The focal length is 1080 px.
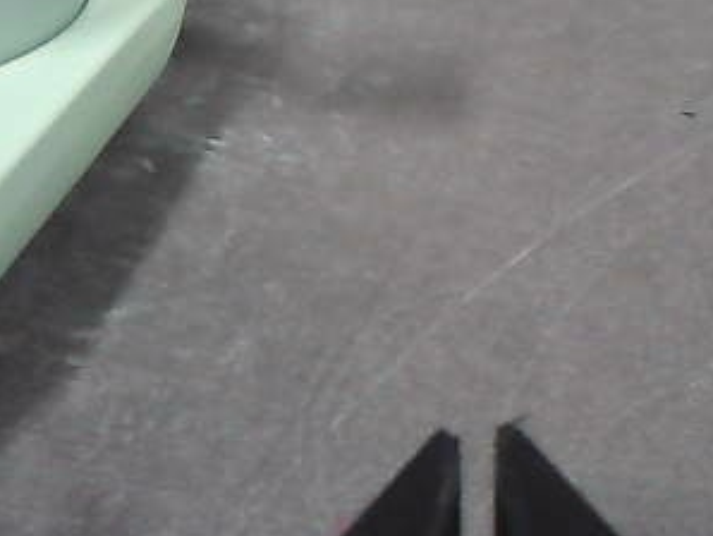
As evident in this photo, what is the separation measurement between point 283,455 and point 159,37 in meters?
0.151

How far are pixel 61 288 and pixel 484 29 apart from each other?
0.248 meters

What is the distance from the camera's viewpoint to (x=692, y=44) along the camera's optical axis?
49.9 centimetres

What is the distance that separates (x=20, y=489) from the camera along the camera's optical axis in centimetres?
26.4

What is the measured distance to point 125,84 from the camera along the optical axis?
0.334 m

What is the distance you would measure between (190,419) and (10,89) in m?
0.100

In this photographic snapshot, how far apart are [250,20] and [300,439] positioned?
0.798 ft

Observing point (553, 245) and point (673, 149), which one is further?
point (673, 149)

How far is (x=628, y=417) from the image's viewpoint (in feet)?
0.973

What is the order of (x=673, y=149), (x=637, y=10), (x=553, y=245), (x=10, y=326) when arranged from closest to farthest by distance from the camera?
(x=10, y=326) → (x=553, y=245) → (x=673, y=149) → (x=637, y=10)

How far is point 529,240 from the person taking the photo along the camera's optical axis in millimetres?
359

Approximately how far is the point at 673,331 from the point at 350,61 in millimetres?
191

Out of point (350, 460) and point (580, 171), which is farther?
point (580, 171)

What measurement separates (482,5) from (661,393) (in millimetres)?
264

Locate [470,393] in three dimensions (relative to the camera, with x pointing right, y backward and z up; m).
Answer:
(0.031, -0.299, -0.035)

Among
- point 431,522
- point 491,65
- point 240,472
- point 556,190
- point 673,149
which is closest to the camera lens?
point 431,522

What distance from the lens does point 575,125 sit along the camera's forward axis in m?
0.425

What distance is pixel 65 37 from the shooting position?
1.057 feet

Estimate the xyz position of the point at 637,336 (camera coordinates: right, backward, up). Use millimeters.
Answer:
(86, -324, -21)

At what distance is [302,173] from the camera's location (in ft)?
1.246

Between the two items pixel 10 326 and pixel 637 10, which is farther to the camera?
pixel 637 10

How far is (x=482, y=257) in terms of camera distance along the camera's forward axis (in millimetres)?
349

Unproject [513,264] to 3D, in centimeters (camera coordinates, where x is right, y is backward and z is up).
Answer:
(5.1, -34.8, 0.1)
